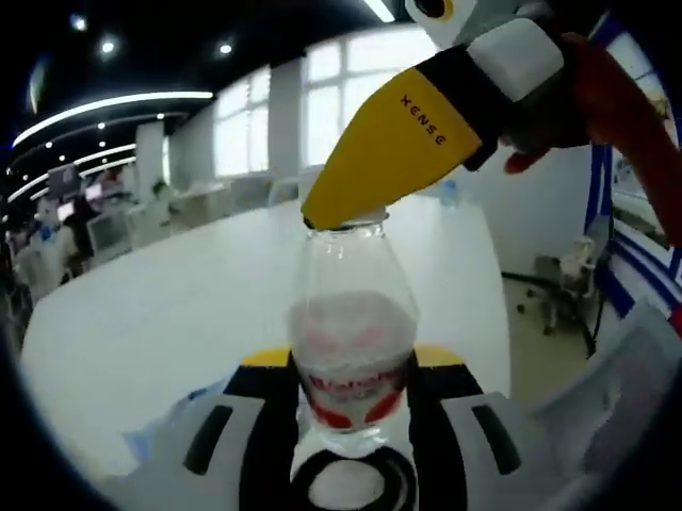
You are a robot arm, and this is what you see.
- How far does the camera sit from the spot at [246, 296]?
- Approximately 404 millimetres.
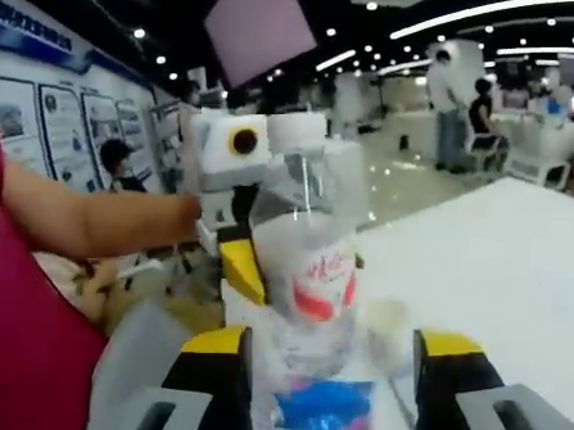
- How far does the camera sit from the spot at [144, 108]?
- Approximately 3917 millimetres.
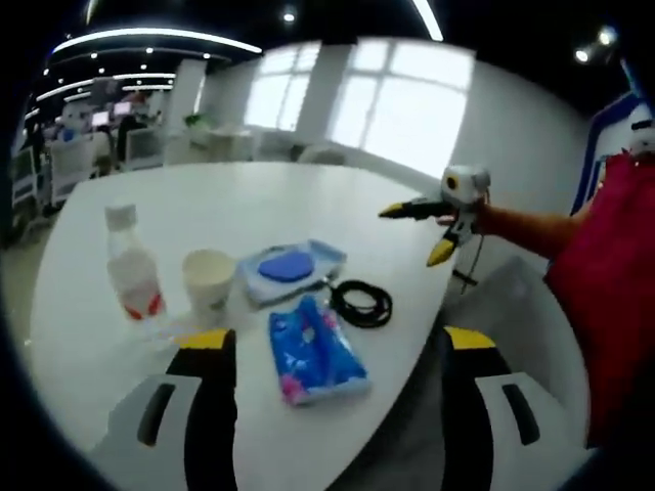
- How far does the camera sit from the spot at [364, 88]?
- Approximately 2366 millimetres.
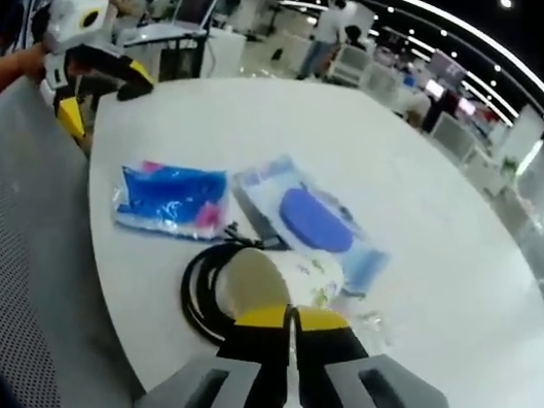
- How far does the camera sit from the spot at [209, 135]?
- Approximately 367 millimetres.
